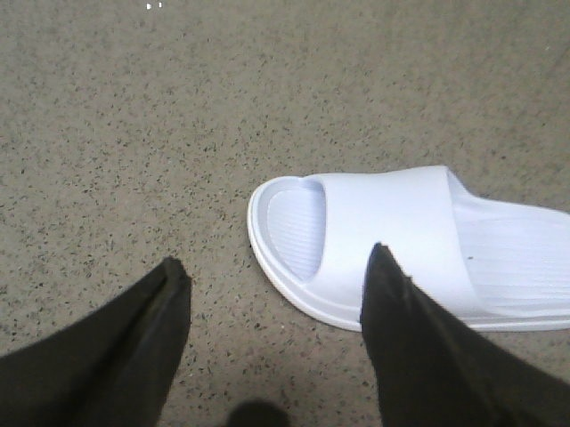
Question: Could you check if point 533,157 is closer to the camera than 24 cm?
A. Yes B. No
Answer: B

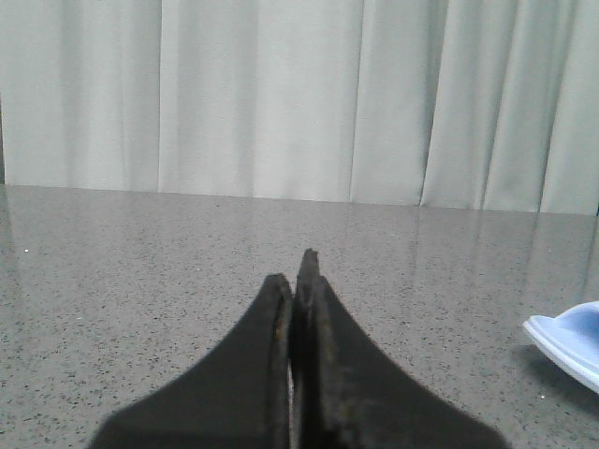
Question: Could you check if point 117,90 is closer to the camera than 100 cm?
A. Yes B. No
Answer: A

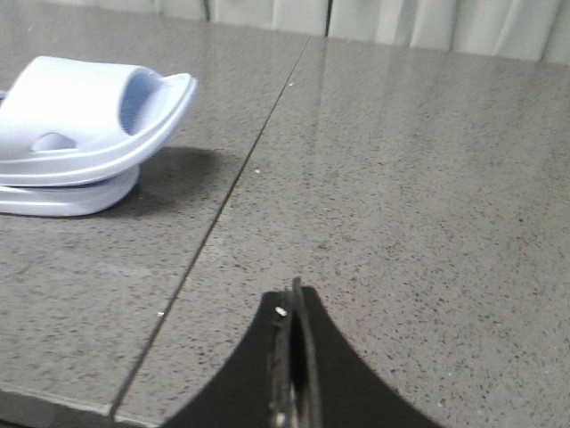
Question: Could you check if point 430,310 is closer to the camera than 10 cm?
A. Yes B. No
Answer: B

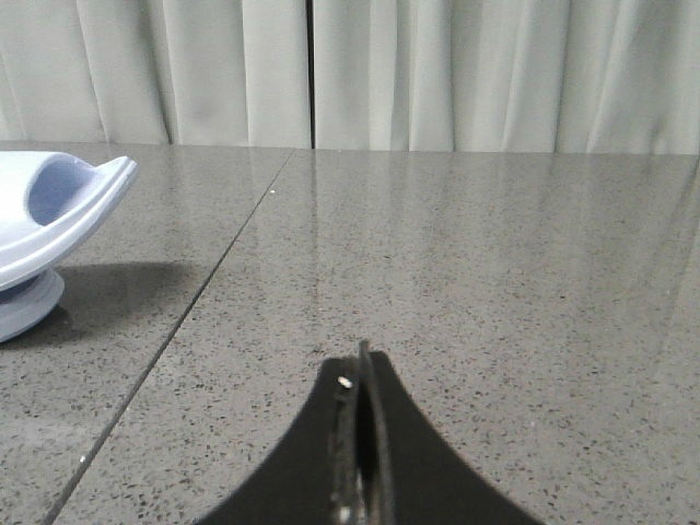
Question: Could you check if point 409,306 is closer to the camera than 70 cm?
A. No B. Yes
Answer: B

